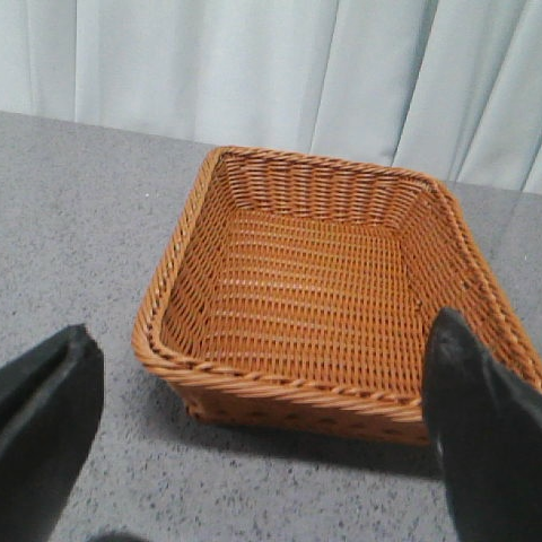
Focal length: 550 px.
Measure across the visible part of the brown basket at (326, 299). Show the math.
True size ≈ 24.6 cm
Opposite edges: (154, 276), (516, 316)
Apparent size = √((516 − 154)² + (316 − 276)²) = 364 px
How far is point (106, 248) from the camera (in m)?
0.491
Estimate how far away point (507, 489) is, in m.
0.082
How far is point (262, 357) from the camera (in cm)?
38.4
